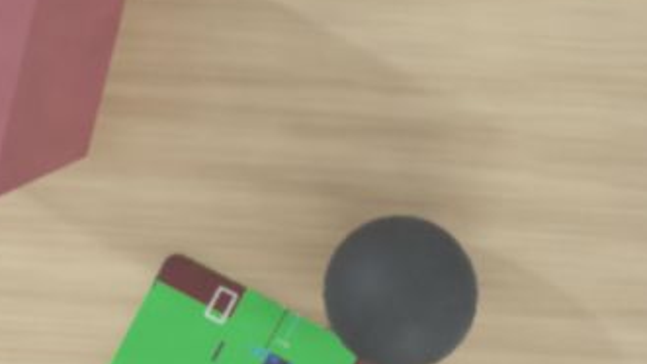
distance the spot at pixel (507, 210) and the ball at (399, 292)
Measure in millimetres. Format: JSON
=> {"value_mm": 40}
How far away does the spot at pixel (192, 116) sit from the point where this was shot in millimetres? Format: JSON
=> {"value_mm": 162}
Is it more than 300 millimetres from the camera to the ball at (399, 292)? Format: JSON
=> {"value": false}
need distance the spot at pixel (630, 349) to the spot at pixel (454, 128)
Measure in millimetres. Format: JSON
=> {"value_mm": 62}
